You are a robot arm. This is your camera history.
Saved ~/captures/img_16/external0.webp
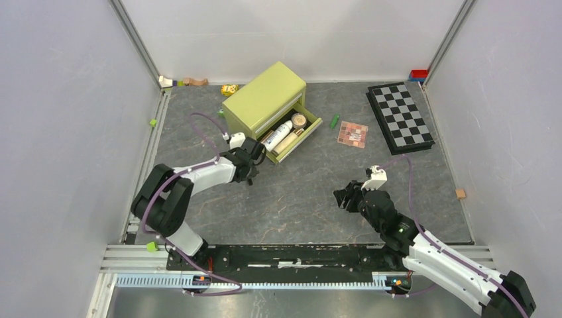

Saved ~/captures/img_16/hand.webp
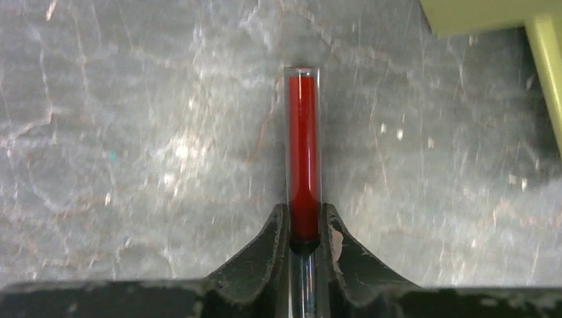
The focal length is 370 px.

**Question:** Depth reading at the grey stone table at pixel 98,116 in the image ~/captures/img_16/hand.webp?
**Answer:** about 14.6 cm

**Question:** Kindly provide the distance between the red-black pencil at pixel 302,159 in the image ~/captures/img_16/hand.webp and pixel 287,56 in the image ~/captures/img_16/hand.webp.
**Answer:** about 3.9 cm

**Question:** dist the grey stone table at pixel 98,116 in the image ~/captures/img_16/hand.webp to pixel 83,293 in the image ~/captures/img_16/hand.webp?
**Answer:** about 12.6 cm

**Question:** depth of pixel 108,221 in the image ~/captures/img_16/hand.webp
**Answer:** about 15.7 cm

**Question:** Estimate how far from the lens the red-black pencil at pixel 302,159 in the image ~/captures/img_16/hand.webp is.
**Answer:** about 13.5 cm

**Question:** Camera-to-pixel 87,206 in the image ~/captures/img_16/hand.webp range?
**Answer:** about 15.5 cm

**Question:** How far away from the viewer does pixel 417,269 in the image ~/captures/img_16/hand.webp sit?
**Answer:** about 16.1 cm

